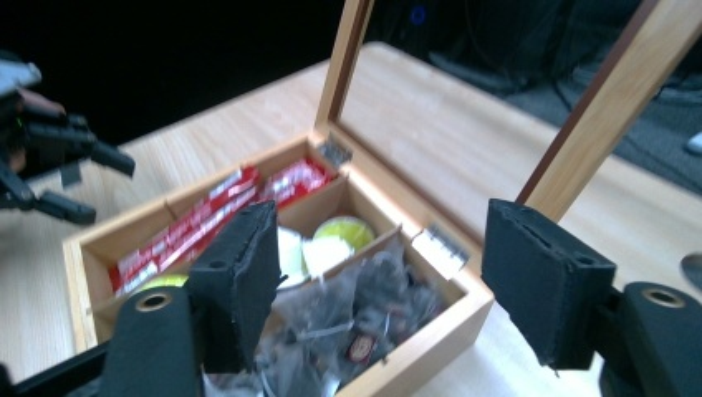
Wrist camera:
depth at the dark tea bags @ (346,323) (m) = 0.24
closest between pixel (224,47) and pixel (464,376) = pixel (464,376)
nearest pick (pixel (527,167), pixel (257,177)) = pixel (527,167)
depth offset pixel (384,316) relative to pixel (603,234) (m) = -0.10
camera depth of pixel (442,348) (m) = 0.22
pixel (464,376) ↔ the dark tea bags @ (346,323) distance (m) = 0.10
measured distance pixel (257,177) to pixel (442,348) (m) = 0.20
